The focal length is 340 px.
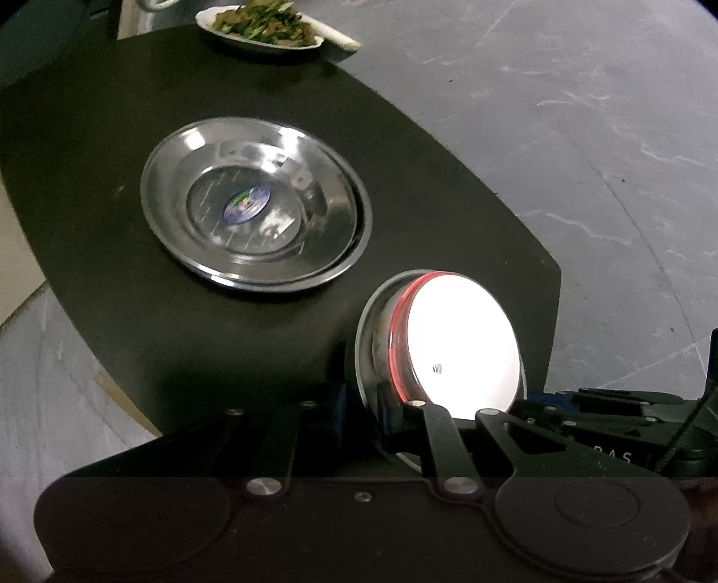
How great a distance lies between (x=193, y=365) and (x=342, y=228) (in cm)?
14.2

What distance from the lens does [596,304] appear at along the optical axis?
466mm

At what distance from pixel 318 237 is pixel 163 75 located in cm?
29.2

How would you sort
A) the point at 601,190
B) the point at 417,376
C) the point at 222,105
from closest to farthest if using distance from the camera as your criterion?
the point at 417,376
the point at 222,105
the point at 601,190

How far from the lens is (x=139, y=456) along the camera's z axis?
62 mm

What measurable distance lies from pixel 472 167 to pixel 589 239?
212 mm

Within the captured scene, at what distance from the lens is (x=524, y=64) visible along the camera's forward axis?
12.17 inches

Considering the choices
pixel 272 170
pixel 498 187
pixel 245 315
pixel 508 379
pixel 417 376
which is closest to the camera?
pixel 417 376

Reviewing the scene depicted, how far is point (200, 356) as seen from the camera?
0.601 ft

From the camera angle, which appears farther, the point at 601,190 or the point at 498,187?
the point at 498,187

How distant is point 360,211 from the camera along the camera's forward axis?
25.4cm

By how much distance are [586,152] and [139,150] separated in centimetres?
51.2

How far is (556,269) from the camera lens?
44.8 centimetres

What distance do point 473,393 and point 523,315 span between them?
0.222m

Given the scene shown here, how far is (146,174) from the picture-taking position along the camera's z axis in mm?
173

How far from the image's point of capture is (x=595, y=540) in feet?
0.115

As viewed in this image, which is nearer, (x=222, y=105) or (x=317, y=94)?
(x=222, y=105)

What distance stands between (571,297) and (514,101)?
328 mm

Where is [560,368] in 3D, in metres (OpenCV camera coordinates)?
(0.405, 0.120, 0.589)

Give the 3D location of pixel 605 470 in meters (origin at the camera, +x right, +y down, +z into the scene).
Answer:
(0.057, 0.037, 0.056)

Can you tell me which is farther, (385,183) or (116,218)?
(385,183)

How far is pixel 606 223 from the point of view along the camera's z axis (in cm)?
38.0

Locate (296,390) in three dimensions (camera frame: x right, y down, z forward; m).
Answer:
(-0.041, 0.050, 0.203)
